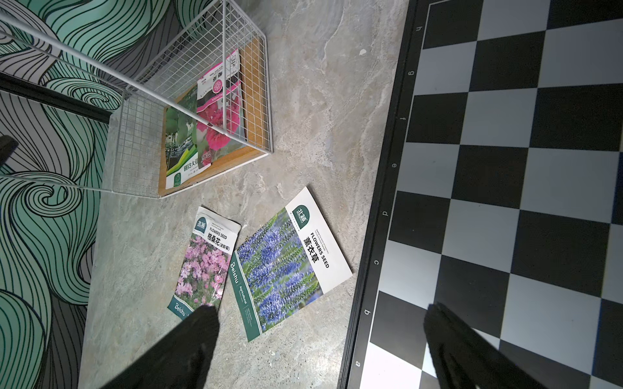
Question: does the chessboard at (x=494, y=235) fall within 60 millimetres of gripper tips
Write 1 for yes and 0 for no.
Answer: 0

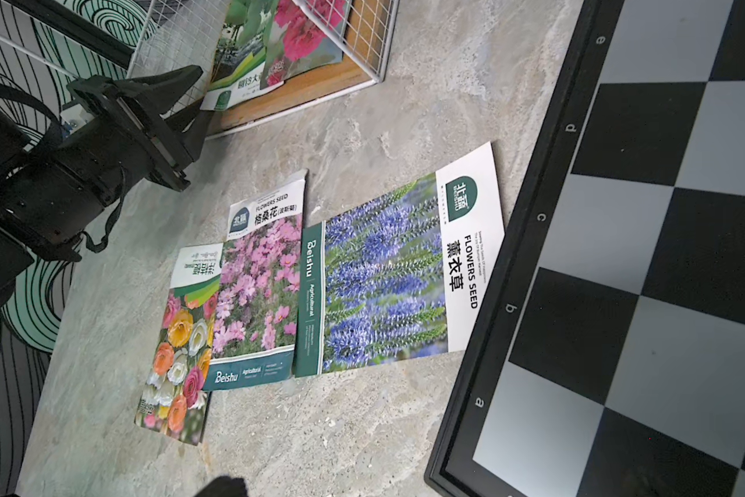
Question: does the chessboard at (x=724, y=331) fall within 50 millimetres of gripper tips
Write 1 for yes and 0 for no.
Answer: 0

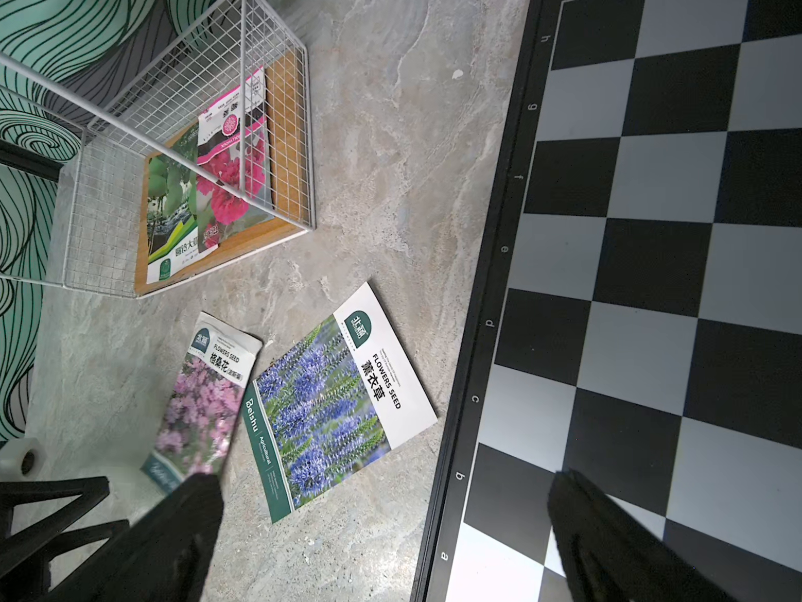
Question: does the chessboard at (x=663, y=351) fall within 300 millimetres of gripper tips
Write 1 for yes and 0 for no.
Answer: 1

